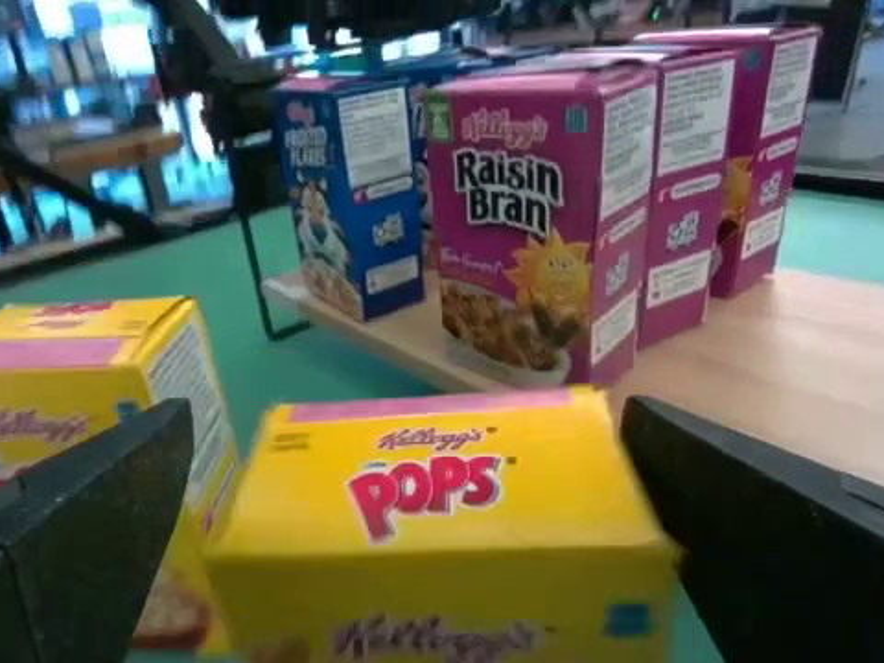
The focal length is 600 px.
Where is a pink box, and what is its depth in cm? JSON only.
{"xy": [542, 131], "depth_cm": 19.6}
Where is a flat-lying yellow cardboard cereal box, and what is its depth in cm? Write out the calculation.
Position in the image: (435, 535)
Opposite edges: (220, 525), (656, 525)
Size in pixels = 656 − 220 = 436 px
Physical size ≈ 6.3 cm
Depth = focal length × physical size / size in pixels = 600 × 6.3 / 436 = 8.7 cm
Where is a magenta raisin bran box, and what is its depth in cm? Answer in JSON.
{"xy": [697, 67], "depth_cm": 21.5}
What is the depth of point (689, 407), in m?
0.230
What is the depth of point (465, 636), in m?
0.089
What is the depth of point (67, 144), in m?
1.259
